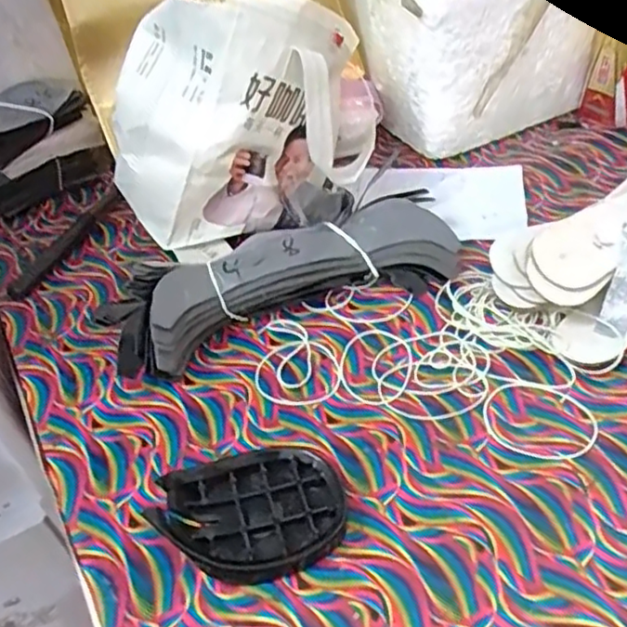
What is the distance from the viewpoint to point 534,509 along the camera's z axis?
440mm

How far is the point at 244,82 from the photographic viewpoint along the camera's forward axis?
589 millimetres

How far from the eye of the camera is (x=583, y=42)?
0.782 meters

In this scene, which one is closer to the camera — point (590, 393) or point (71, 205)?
point (590, 393)

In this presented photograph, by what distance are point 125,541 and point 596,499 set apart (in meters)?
0.326

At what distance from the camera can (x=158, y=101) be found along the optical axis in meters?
0.625

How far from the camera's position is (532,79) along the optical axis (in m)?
0.778

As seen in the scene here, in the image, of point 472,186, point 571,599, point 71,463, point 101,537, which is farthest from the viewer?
point 472,186

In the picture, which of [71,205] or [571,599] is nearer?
[571,599]

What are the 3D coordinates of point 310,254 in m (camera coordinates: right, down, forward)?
(-0.003, -0.054, 0.595)

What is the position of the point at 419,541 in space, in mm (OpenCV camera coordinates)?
(70, 151, 431)

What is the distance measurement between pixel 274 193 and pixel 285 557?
369 millimetres

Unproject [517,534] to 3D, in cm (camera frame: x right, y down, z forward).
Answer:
(13.4, 14.5, 42.7)

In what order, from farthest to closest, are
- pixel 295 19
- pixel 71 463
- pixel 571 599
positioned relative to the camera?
pixel 295 19 > pixel 71 463 > pixel 571 599

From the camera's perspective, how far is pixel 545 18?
729 mm

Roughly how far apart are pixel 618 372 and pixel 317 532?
272 millimetres

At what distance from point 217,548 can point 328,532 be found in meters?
0.074

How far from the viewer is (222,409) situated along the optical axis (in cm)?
52.7

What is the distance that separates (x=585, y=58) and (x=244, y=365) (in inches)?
22.97

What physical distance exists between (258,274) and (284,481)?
194mm

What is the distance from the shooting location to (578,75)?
810 millimetres

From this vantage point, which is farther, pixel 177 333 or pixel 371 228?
pixel 371 228

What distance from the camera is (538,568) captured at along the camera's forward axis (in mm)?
410
